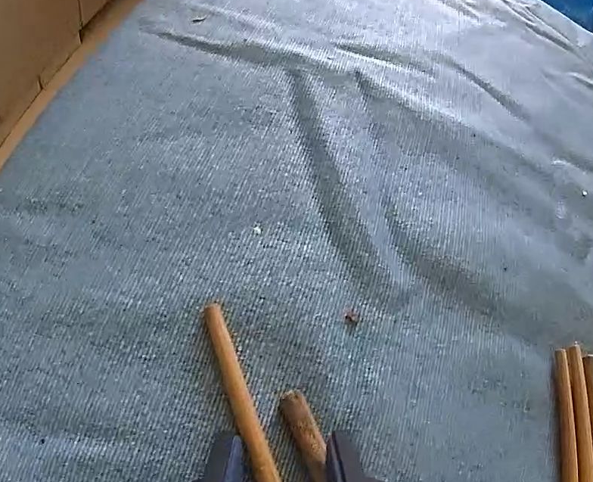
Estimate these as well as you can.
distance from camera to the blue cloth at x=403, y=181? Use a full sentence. Relative to the camera, the blue cloth at x=403, y=181 sits at a depth of 18.1 cm.
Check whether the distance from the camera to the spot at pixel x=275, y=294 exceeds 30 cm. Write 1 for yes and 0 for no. 0
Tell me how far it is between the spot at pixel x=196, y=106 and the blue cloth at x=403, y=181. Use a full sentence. A string stretched from the spot at pixel x=196, y=106 to the blue cloth at x=403, y=181 would measure 8.6 cm.
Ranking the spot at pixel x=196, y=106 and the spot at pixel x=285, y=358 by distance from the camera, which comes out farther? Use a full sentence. Between the spot at pixel x=196, y=106 and the spot at pixel x=285, y=358, the greater distance from the camera belongs to the spot at pixel x=196, y=106.
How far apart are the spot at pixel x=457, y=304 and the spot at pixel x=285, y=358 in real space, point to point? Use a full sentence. The distance separating the spot at pixel x=457, y=304 and the spot at pixel x=285, y=358 is roughly 6.7 cm.
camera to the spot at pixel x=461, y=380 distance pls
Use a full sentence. The depth at the spot at pixel x=461, y=380 is 14.6 cm.
